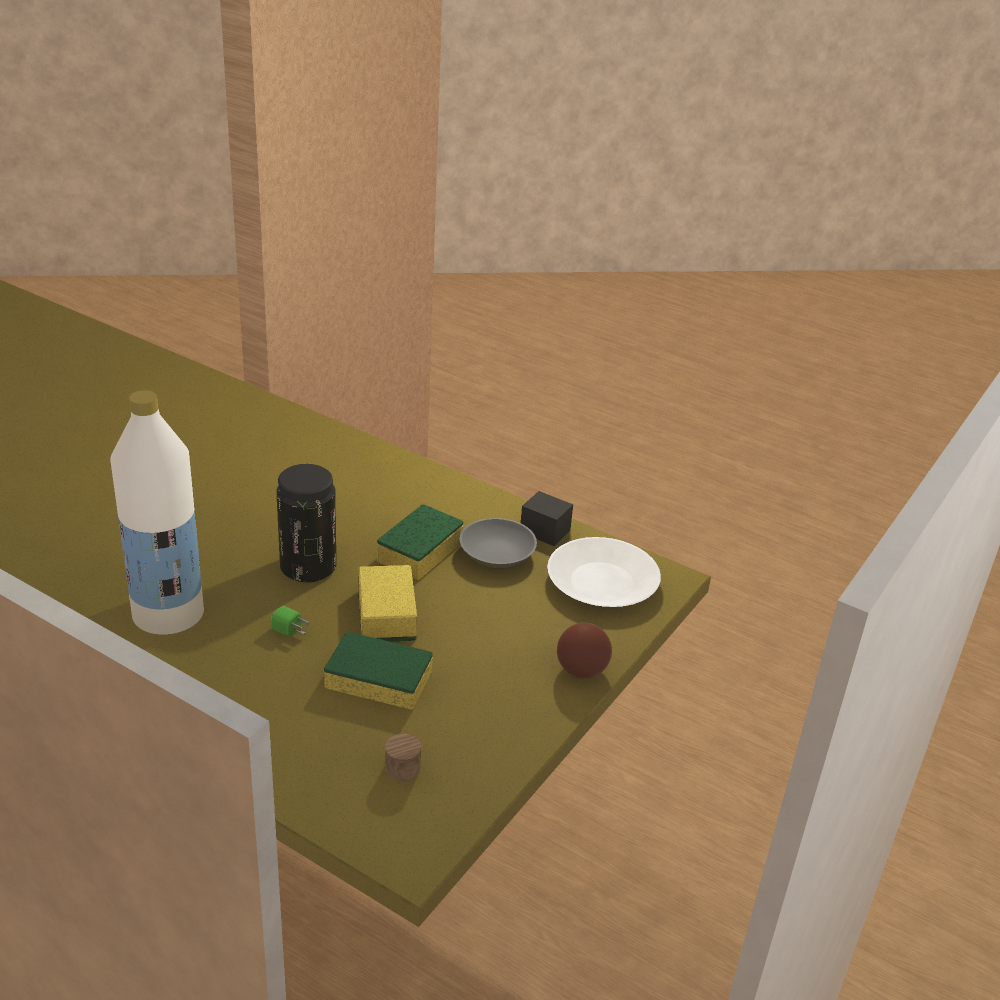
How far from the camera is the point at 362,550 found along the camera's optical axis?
5.566 feet

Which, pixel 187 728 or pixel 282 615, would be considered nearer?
pixel 187 728

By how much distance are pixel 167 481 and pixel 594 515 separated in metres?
1.848

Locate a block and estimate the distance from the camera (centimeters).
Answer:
(547, 517), 171.2 centimeters

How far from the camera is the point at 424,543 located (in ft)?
5.428

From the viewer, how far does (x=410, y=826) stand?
1.307 meters

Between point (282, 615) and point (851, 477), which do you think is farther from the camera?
point (851, 477)

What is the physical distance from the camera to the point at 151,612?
1.512 metres

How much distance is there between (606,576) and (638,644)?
13.5 centimetres

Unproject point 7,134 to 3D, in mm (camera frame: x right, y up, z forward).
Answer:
(-1516, 1125, 3829)

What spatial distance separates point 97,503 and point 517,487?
1.610 meters

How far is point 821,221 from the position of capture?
4416 millimetres

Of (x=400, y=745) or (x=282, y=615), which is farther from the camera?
(x=282, y=615)

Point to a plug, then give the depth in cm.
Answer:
[287, 621], 152.6 cm

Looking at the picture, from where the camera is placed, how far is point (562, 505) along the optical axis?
5.691ft

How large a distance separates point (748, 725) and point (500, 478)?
101.5cm

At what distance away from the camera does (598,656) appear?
1474 millimetres

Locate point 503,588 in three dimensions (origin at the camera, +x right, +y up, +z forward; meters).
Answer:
(0.005, -0.117, 1.647)

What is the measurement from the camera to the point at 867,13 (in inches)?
158.15
